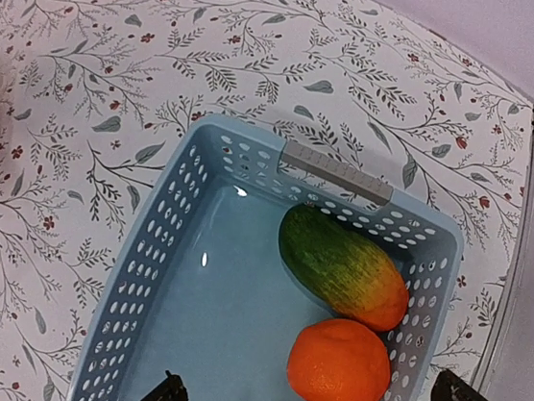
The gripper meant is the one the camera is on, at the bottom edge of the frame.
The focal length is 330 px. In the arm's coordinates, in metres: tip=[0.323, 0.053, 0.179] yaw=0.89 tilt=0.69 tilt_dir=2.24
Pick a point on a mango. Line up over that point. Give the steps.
Mango: at (341, 267)
Spot straight below the gripper: (271, 337)
Error right in the picture ≈ 0.047 m
Error up in the picture ≈ 0.053 m
Picture right, in the arm's axes = (cos(yaw), sin(yaw)) = (cos(0.89), sin(0.89)) = (0.629, 0.777)
Picture up, in the arm's axes = (-sin(yaw), cos(yaw)) = (-0.777, 0.629)
Move = error right · picture right + error up · picture up = 0.047 · (0.629, 0.777) + 0.053 · (-0.777, 0.629) = (-0.012, 0.070) m
New position = tip + move = (0.323, 0.053) + (-0.012, 0.070) = (0.311, 0.123) m
Distance to move = √((-0.012)² + 0.070²) = 0.071 m
Lined up before the move (within 0.02 m)? 0.071 ≥ 0.02, so no
